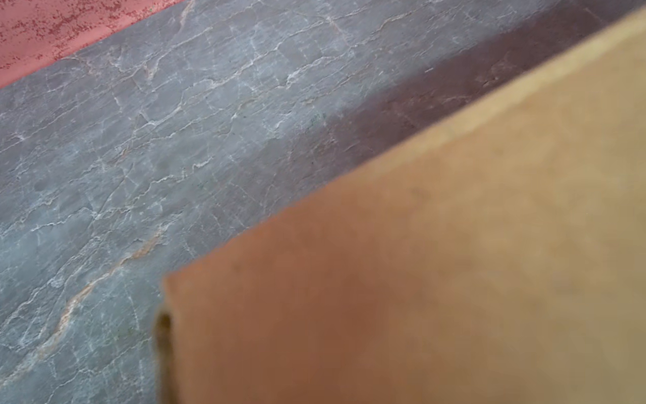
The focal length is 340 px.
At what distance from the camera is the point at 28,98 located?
31.9 cm

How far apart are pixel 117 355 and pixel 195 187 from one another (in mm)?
107

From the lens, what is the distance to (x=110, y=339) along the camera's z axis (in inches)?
7.88

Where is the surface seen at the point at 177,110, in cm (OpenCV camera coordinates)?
(-12.2, -7.1, 27.2)

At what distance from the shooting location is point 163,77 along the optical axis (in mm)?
293

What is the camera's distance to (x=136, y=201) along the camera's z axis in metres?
0.240

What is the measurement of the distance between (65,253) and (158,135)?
0.105m

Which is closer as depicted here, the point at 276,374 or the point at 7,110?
the point at 276,374

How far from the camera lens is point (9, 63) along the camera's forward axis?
350 millimetres

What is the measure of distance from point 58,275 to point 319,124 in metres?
0.208

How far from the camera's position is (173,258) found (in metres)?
0.215

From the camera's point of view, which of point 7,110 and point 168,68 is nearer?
point 168,68

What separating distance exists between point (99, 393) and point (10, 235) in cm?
15.3

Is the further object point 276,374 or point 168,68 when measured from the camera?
point 168,68

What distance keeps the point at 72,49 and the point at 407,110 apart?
1.227ft

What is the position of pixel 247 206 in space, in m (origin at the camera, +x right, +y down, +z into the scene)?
(-0.051, 0.002, 0.222)

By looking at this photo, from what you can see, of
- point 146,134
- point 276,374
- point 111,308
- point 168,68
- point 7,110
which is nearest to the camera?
point 276,374

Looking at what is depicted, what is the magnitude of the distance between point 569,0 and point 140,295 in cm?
34.0

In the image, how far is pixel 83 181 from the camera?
257mm

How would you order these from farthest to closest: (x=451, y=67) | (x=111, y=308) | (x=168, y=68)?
(x=168, y=68) → (x=451, y=67) → (x=111, y=308)

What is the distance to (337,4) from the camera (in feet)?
0.954

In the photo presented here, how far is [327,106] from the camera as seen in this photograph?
9.69 inches

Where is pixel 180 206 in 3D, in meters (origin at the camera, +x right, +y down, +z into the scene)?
(-0.101, 0.003, 0.231)
